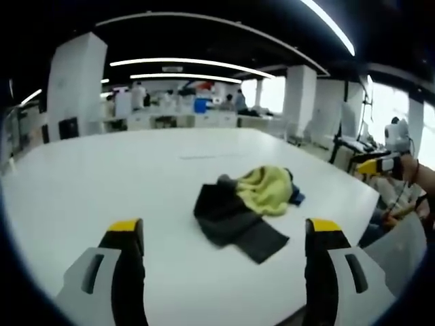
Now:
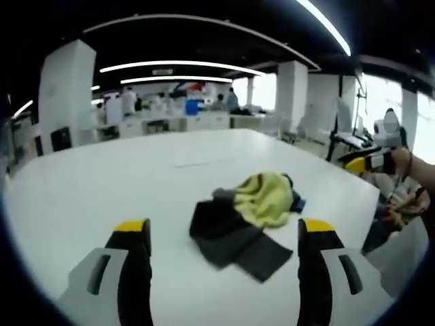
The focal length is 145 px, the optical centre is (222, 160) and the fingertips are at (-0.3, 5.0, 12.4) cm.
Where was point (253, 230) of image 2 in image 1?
[253, 216]
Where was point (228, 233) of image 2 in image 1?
[229, 217]
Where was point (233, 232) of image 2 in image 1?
[234, 216]
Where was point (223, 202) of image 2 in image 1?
[226, 187]
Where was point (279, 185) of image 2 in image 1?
[279, 178]
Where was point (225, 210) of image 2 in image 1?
[228, 195]
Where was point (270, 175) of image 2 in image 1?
[272, 168]
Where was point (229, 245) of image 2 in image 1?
[230, 227]
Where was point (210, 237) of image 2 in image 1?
[212, 219]
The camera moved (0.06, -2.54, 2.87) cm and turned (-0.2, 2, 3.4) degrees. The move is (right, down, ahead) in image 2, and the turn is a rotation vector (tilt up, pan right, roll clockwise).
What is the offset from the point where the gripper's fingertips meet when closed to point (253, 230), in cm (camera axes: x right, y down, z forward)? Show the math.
In image 1: (253, 216)
Lens distortion: too large to triangulate
Estimated depth ≈ 25.4 cm
Right of the camera ≈ 6.0 cm
Down from the camera ≈ 13.7 cm
Offset = (right, down, depth) - fingertips = (6.0, 13.7, 25.4) - (-0.3, 5.0, 12.4) = (6.3, 8.7, 13.0) cm
Between the fingers? no
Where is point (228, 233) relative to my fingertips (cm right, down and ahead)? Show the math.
In image 1: (229, 217)
Lens distortion: too large to triangulate
Estimated depth ≈ 23.9 cm
Right of the camera ≈ 1.0 cm
Down from the camera ≈ 13.4 cm
Offset = (right, down, depth) - fingertips = (1.0, 13.4, 23.9) - (-0.3, 5.0, 12.4) = (1.3, 8.4, 11.5) cm
Between the fingers? no
